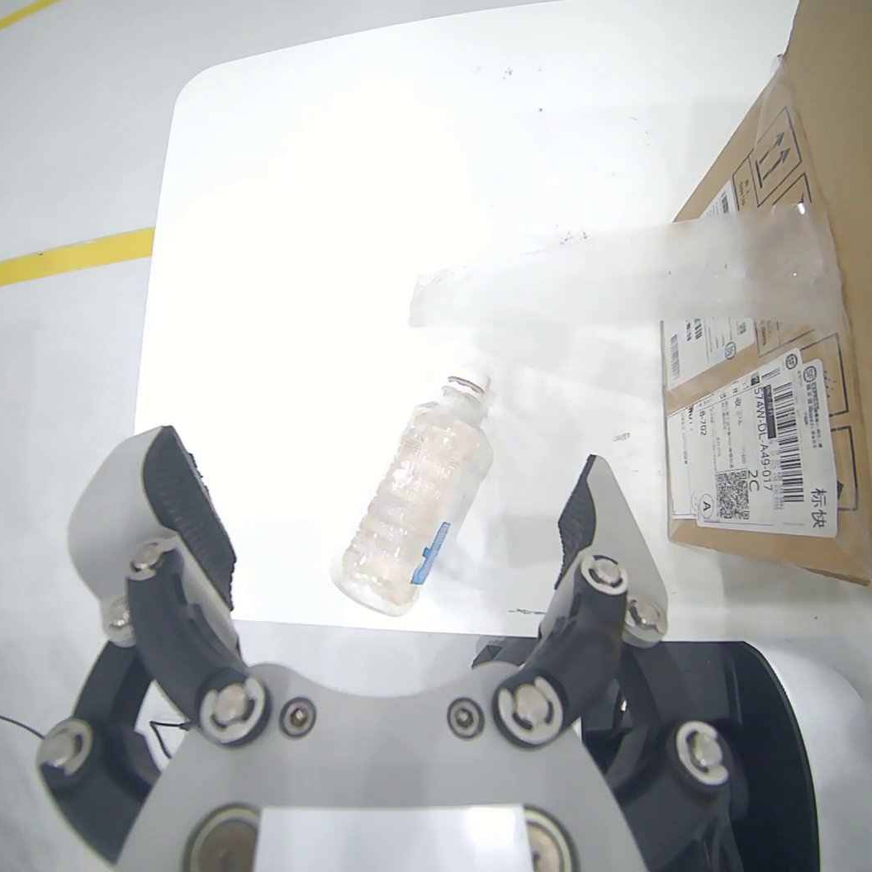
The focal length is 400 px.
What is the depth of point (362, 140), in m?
0.377
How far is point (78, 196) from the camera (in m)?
1.232
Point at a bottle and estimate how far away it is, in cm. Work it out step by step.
Pixel: (420, 504)
Edge pixels: (368, 607), (484, 373)
Size in pixels = √((484 - 368)² + (607 - 373)²) = 261 px
Actual size ≈ 17.3 cm
Depth = focal length · actual size / size in pixels = 400 · 17.3 / 261 = 26.5 cm
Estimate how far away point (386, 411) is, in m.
0.335
